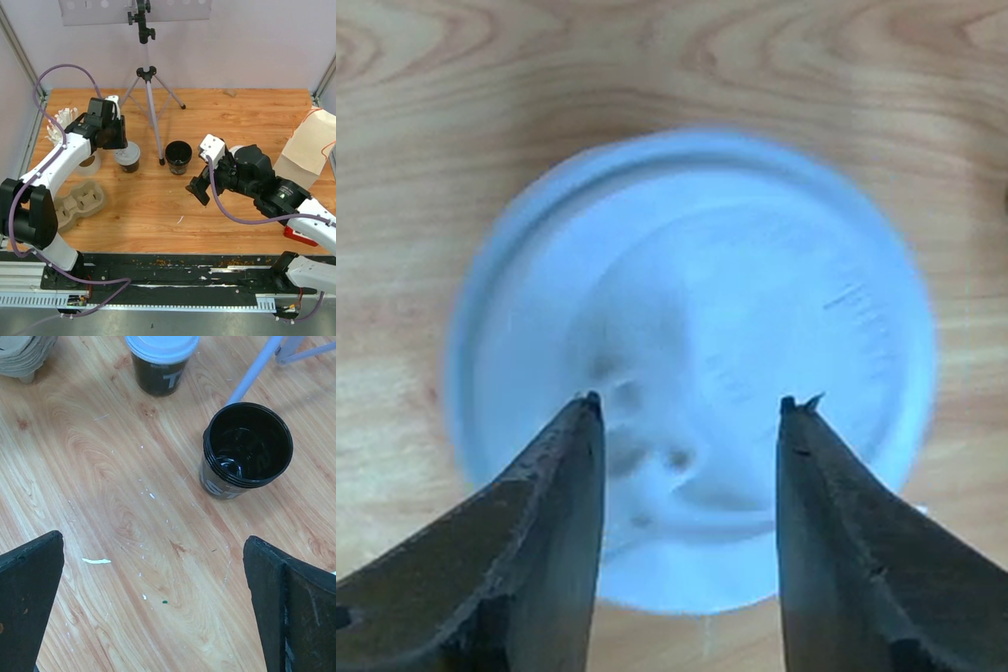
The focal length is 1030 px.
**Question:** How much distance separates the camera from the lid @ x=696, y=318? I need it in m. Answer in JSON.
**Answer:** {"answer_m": 0.171}

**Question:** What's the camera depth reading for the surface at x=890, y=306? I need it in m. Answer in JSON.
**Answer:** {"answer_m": 0.178}

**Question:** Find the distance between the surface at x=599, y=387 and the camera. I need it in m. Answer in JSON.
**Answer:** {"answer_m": 0.171}

